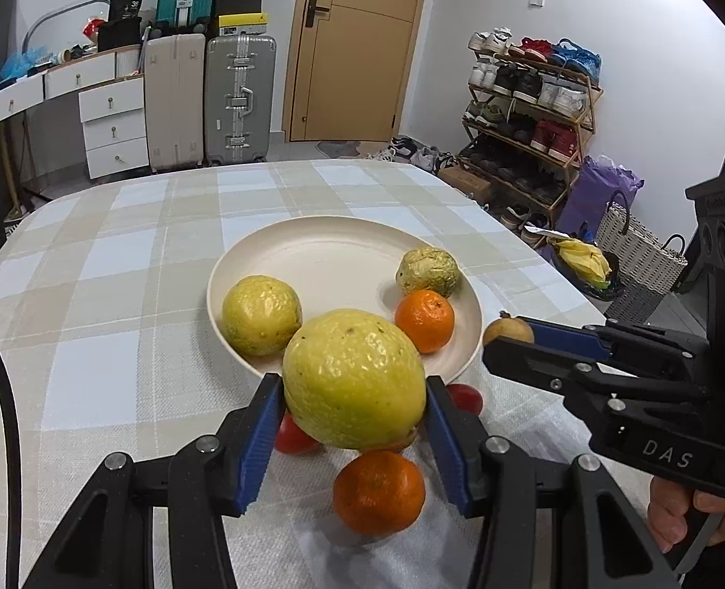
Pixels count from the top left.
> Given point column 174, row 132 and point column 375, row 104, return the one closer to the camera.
Point column 174, row 132 is closest.
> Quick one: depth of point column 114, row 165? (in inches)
46.0 inches.
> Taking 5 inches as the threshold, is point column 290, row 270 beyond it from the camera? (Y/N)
Y.
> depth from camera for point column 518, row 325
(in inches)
Close to 5.7 inches.
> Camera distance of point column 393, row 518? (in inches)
4.4 inches, roughly.
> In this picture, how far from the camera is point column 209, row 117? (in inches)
Looks like 50.8 inches.
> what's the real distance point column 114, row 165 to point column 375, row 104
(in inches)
~73.3 inches
